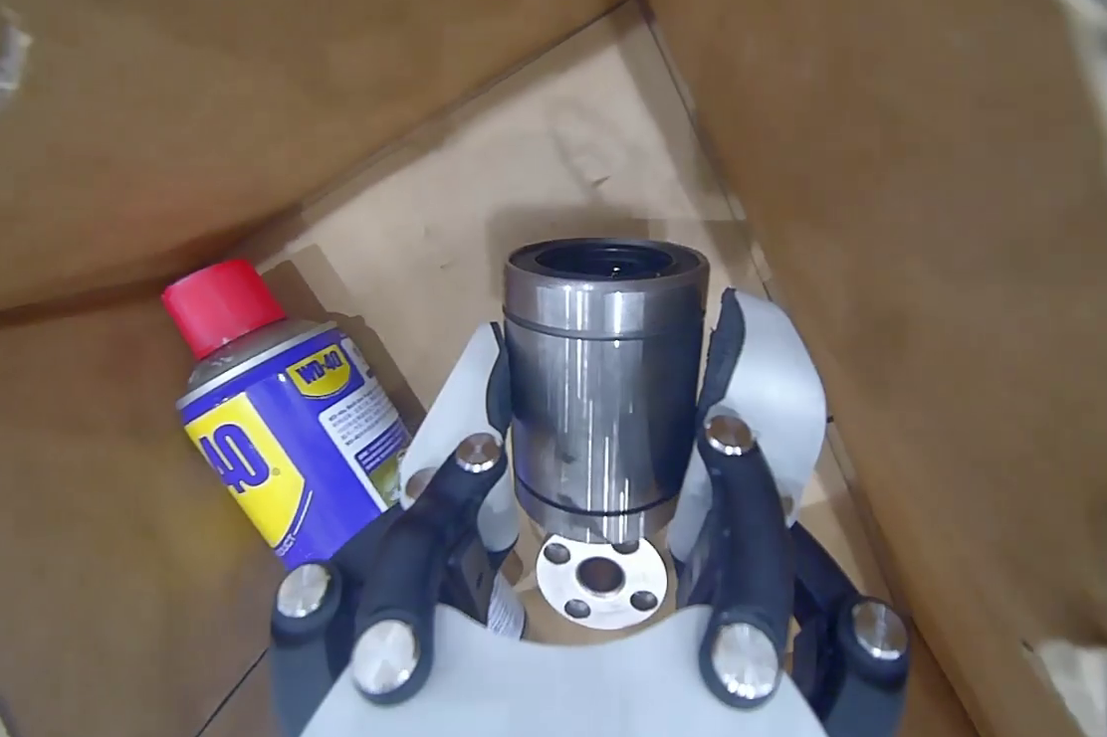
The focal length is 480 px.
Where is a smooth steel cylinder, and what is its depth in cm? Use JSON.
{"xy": [605, 321], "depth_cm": 10.0}
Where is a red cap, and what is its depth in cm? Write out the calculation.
Pixel: (220, 303)
Endpoints: (204, 268), (238, 336)
Apparent size = √((238 − 204)² + (336 − 268)²) = 76 px
True size ≈ 2.6 cm
Depth = focal length × true size / apparent size = 480 × 2.6 / 76 = 16.4 cm
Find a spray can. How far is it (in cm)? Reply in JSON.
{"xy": [282, 405], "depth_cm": 15.3}
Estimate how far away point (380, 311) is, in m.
0.204
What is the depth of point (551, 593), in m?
0.194
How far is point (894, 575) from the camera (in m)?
0.196
